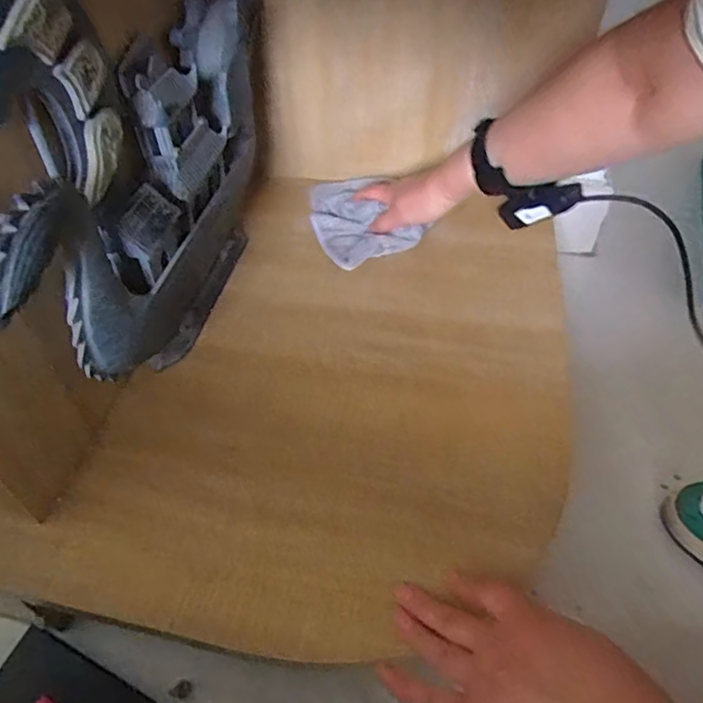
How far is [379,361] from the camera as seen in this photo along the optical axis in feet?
1.712

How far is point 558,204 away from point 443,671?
385 millimetres

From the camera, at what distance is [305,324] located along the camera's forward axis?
554mm

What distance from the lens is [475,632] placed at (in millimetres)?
317

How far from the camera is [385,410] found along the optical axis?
0.483 meters

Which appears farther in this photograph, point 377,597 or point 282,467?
point 282,467

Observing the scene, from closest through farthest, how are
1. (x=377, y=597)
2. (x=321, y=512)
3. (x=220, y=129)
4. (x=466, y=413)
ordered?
1. (x=377, y=597)
2. (x=321, y=512)
3. (x=466, y=413)
4. (x=220, y=129)

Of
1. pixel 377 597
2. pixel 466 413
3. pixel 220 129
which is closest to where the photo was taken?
pixel 377 597

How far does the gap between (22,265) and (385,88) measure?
476 millimetres

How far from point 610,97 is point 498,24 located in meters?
0.261

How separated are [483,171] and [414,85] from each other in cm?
19.3

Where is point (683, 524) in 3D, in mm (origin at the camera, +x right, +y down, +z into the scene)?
(278, 146, 494)

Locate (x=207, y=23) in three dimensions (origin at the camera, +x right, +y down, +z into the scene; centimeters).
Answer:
(-13.7, -31.0, 51.6)

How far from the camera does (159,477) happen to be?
1.445ft

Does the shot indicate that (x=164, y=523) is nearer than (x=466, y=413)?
Yes

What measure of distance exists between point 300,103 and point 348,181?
0.371 feet

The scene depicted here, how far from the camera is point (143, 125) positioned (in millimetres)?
452

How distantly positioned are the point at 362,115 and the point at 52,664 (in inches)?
25.28

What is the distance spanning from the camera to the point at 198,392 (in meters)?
0.497

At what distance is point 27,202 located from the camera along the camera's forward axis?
1.036 feet

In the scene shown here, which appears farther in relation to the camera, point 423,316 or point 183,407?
point 423,316

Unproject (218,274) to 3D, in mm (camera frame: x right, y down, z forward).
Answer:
(-148, -84, 601)

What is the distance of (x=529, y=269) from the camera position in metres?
0.591
